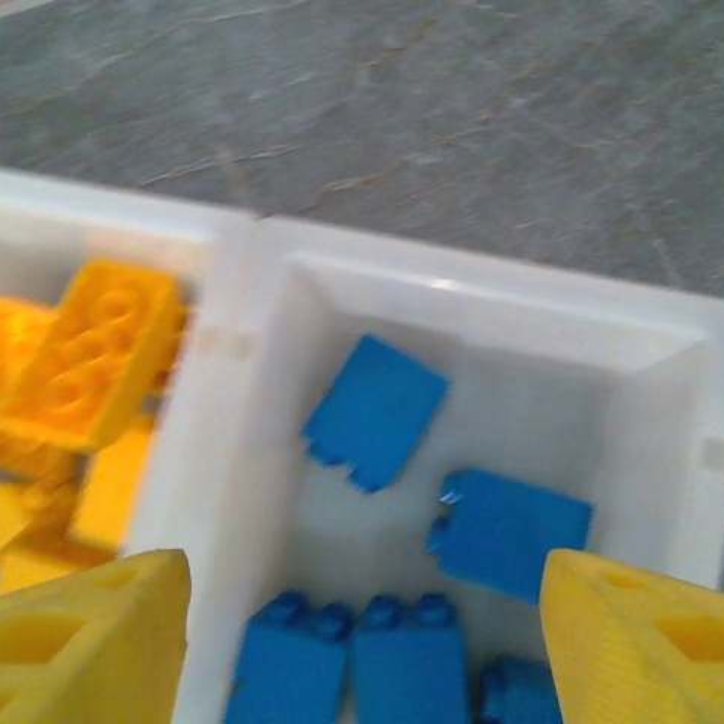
Would the gripper still be short of the white translucent plastic tray @ x=509, y=302 after advancing 1 inch in the direction it points?
[A] Yes
[B] No
Answer: A
In which direction and by how much should the end effector translate sideways to align with the white translucent plastic tray @ x=509, y=302?
[A] right by 1.4 inches
[B] left by 1.4 inches
Answer: A
For the white translucent plastic tray @ x=509, y=302, give the up-or-down offset from the gripper's boresight in the wrist image.
[A] up by 0.9 inches
[B] down by 0.9 inches
Answer: A
